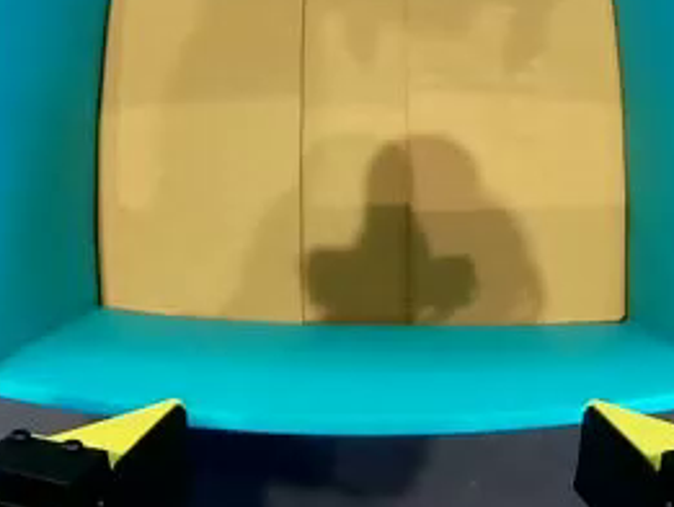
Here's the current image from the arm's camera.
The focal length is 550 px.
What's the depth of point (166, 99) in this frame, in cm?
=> I'd say 34.1cm.
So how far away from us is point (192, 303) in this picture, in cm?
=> Estimated at 35.1cm.
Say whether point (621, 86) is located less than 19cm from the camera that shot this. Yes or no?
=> No.
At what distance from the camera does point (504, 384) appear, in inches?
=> It's 9.3in away.
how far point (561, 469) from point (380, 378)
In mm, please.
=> I'd say 194mm.
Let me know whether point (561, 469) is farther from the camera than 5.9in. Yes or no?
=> Yes.
